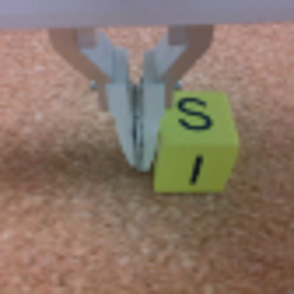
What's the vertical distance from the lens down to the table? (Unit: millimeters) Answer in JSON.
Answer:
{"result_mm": 148}
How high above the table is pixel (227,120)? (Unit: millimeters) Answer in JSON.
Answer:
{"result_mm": 28}
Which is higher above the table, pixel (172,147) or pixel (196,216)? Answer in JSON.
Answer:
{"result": "pixel (172,147)"}
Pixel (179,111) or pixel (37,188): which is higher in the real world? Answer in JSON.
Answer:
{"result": "pixel (179,111)"}
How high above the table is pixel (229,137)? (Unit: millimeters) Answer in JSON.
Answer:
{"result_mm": 27}
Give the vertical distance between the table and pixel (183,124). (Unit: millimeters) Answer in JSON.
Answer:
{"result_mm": 28}
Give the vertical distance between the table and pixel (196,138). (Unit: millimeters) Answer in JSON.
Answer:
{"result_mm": 27}
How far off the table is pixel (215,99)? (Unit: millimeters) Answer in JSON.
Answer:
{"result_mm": 28}
